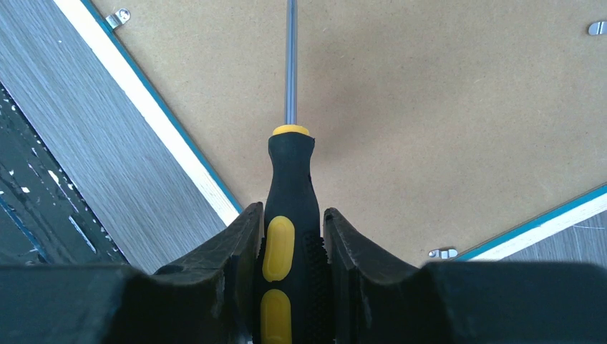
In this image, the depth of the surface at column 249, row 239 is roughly 4.2 in.
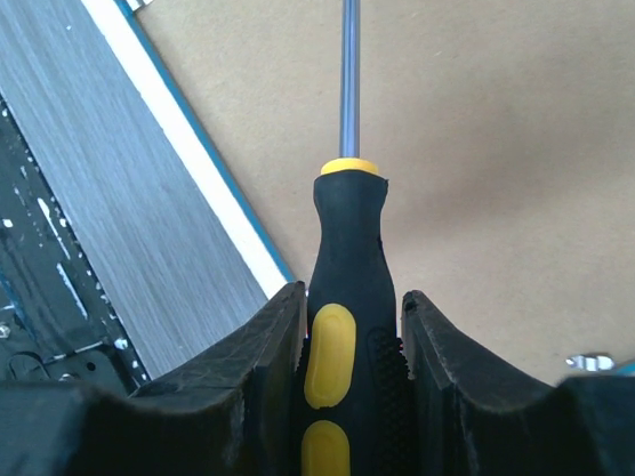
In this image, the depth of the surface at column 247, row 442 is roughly 3.0 in.
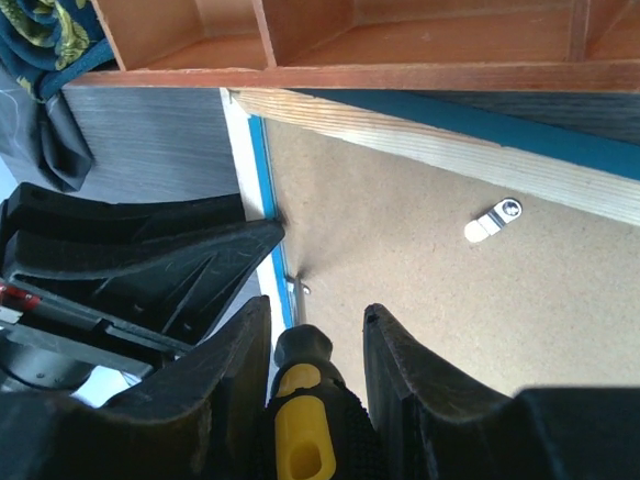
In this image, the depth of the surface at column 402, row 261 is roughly 8.4 in.
